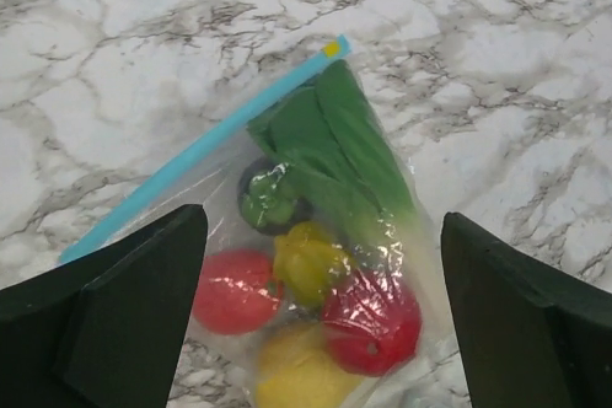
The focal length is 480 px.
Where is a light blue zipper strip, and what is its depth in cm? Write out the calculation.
Location: (153, 188)
Edges: (59, 262), (345, 39)
Size in the image = sqrt((345 - 59)^2 + (262 - 39)^2) = 363 px
Actual size ≈ 30.3 cm
Distance = focal length * actual size / size in the image = 480 * 30.3 / 363 = 40.1 cm
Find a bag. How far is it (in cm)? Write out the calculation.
Location: (321, 295)
Edges: (196, 141), (397, 369)
Size in the image = sqrt((397 - 196)^2 + (369 - 141)^2) = 304 px
Actual size ≈ 23.7 cm
Distance = focal length * actual size / size in the image = 480 * 23.7 / 304 = 37.4 cm
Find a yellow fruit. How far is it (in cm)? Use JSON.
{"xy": [300, 387], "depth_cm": 33.9}
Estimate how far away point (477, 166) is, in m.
0.474
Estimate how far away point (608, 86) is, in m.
0.528
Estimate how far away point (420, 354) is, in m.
0.440
